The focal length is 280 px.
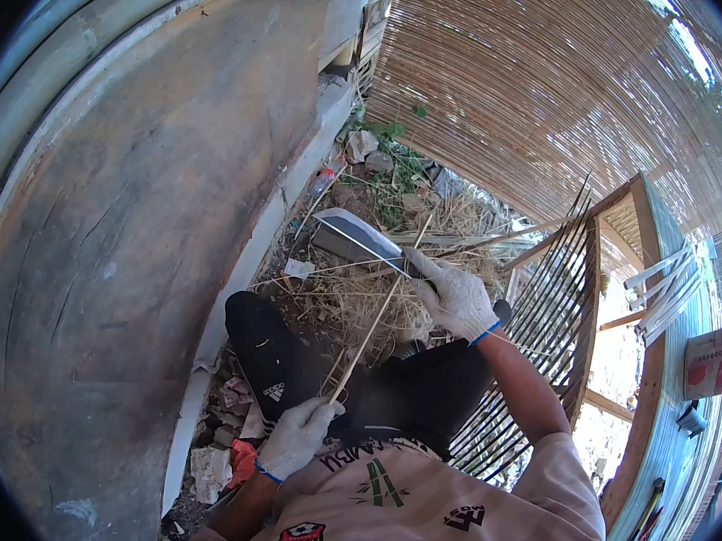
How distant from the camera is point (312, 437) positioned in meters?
0.318

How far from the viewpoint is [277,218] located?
0.907m

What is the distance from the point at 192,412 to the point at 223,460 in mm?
219

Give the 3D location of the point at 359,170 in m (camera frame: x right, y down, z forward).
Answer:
(-0.010, -0.433, 1.154)

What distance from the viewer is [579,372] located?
1.576 ft

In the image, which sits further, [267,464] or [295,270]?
[295,270]

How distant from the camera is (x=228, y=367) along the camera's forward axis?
782 mm

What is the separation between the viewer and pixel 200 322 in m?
0.601

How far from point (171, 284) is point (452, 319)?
0.499 meters

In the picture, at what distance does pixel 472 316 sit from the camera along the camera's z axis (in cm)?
39.1

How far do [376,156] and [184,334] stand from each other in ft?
3.395

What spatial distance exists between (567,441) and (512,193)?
3.980 ft

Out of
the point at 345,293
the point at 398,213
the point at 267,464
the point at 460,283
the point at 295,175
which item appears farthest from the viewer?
the point at 398,213

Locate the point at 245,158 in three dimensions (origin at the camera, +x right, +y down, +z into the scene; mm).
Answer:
(-264, -253, 556)

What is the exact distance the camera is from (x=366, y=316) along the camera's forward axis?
3.213 ft

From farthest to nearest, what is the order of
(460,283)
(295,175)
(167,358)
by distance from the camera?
(295,175), (167,358), (460,283)

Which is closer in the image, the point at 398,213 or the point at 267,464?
the point at 267,464

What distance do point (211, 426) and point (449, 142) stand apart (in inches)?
58.92

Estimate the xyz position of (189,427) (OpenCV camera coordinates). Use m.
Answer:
(-0.531, 0.480, 0.629)

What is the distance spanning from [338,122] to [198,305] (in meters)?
0.912

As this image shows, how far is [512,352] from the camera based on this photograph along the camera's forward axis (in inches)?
14.05

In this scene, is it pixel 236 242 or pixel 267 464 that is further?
pixel 236 242

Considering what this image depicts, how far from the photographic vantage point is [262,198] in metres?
0.750
